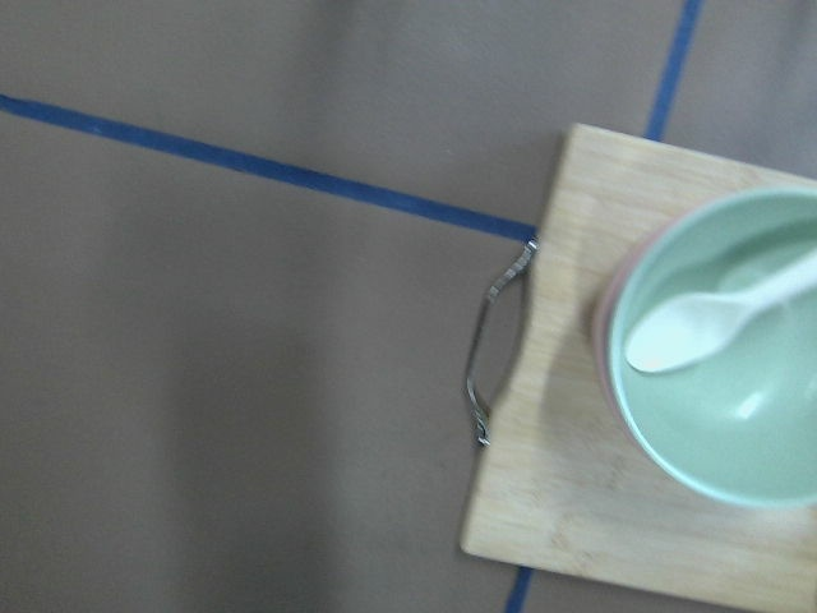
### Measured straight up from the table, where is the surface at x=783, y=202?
7.0 cm

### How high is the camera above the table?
31.9 cm

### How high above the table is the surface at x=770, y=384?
3.1 cm

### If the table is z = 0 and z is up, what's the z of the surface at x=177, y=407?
0.0 cm

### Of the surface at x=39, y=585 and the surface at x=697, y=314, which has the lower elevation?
the surface at x=39, y=585

